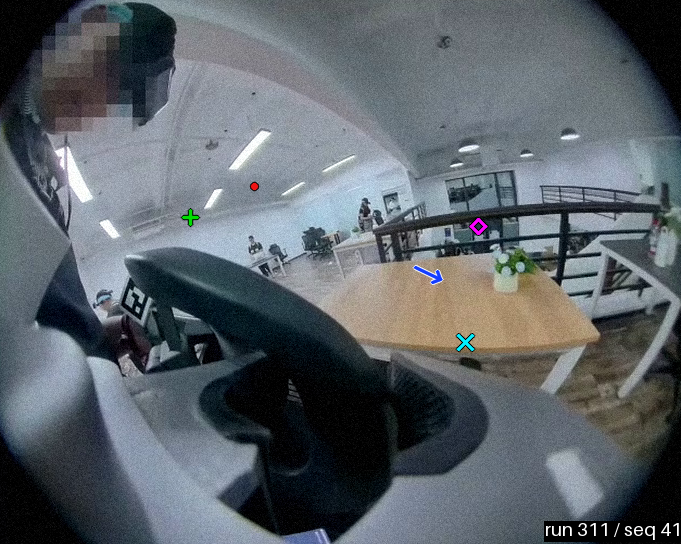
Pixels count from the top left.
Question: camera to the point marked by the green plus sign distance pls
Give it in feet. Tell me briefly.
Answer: Around 12.4 feet.

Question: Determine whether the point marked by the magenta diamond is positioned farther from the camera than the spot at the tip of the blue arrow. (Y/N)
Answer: Y

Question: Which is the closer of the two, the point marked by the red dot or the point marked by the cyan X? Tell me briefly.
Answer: That's the point marked by the cyan X.

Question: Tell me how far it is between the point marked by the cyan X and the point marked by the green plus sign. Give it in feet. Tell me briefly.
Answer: That's roughly 20.5 feet.

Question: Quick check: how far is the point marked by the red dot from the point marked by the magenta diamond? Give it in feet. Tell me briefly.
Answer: Roughly 32.2 feet.

